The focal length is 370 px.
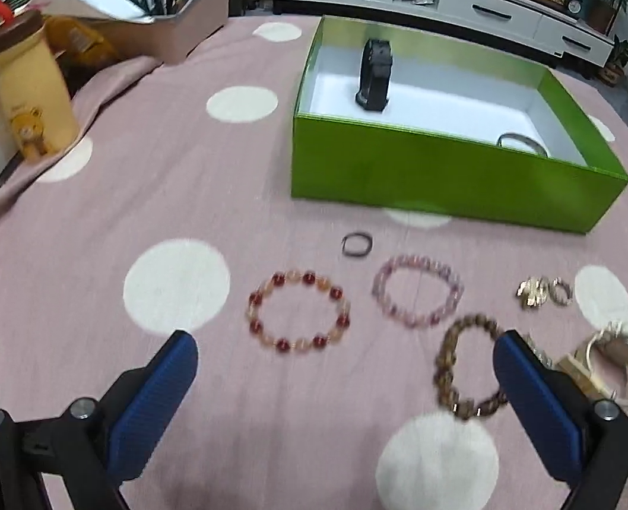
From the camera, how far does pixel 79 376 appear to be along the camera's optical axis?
0.179 m

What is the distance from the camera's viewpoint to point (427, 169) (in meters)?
0.233

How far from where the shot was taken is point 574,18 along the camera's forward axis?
1333mm

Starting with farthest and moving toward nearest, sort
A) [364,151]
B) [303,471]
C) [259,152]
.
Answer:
[259,152], [364,151], [303,471]

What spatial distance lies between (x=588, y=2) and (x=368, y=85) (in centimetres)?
247.1

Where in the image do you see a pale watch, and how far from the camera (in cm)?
[617,363], 19.7 cm

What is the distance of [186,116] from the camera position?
32.3 cm

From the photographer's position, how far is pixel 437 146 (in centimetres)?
21.6

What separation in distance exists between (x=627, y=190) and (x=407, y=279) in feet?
1.141

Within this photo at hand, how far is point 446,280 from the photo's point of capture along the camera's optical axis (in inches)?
9.36

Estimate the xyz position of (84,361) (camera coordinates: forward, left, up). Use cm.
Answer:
(18.4, 14.1, -6.7)

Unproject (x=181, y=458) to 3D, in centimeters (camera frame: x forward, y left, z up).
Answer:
(16.2, 7.1, -10.8)

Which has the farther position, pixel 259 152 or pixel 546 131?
pixel 546 131

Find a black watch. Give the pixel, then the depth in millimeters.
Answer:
(375, 75), 312 millimeters

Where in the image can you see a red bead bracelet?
[298, 310]

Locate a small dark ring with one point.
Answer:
(357, 244)

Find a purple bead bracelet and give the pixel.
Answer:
(418, 289)

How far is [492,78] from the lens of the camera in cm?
35.5

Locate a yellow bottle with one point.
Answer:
(29,90)

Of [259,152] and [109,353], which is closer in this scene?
[109,353]

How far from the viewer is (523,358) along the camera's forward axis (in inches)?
3.53

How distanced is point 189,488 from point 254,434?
0.157 ft

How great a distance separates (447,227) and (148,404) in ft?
0.791
